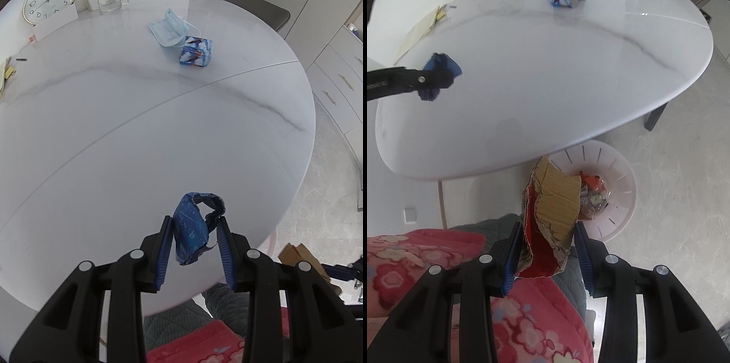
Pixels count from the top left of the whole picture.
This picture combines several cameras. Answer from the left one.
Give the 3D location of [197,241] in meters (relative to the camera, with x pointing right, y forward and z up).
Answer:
(0.009, 0.093, -0.034)

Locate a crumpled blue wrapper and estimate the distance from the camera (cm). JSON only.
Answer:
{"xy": [191, 231], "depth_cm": 9.8}

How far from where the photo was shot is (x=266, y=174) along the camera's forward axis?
22.1 centimetres

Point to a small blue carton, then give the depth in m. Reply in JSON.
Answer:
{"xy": [195, 52], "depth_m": 0.219}

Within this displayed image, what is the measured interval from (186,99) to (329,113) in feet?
6.295

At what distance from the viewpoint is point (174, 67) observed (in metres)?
0.260

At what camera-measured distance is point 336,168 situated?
108.8 centimetres

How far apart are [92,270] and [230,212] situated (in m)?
0.174

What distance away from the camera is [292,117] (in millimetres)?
253

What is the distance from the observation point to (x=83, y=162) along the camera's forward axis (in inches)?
8.28

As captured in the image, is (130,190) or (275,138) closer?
(130,190)

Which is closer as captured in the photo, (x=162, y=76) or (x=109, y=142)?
(x=109, y=142)

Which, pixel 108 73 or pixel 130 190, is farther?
pixel 108 73

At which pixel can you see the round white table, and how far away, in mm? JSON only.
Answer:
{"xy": [113, 134], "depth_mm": 222}

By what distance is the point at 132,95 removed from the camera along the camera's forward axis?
0.240 metres

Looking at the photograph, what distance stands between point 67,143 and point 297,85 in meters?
0.471

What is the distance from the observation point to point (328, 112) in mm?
1202

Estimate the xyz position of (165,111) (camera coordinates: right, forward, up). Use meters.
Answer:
(-0.024, 0.235, 0.102)

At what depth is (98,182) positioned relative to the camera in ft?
0.673

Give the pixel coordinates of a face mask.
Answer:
(169, 28)

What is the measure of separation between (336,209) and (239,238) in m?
1.582
